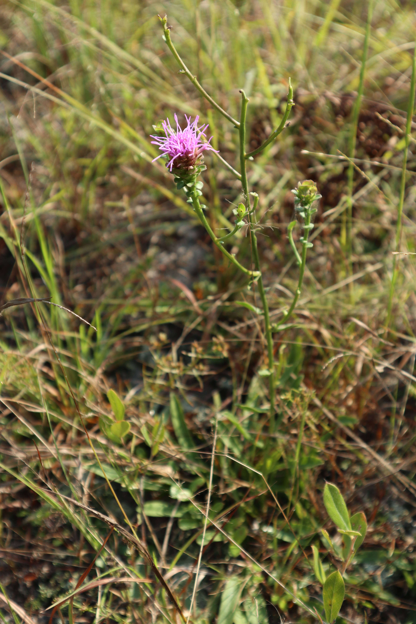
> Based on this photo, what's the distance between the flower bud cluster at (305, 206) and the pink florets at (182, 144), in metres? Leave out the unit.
0.08
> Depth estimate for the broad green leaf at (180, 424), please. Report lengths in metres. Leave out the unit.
0.47
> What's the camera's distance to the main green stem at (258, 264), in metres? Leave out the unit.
0.37
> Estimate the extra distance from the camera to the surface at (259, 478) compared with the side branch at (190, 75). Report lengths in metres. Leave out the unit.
0.11
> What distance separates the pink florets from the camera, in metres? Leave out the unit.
0.33
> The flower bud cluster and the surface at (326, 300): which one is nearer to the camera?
flower bud cluster
